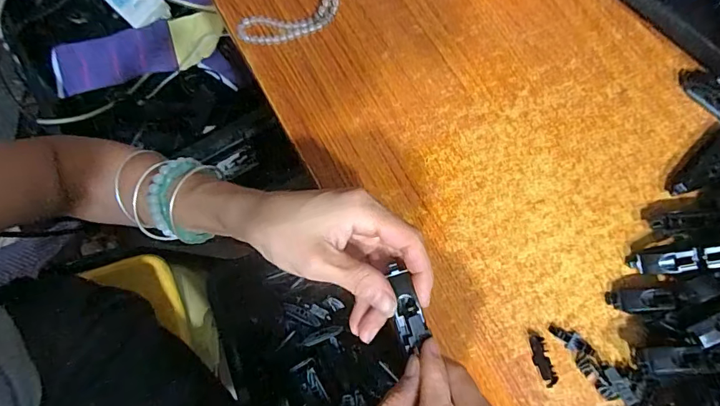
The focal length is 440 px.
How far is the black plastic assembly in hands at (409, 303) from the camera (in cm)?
25.4
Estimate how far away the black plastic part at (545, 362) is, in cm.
32.6
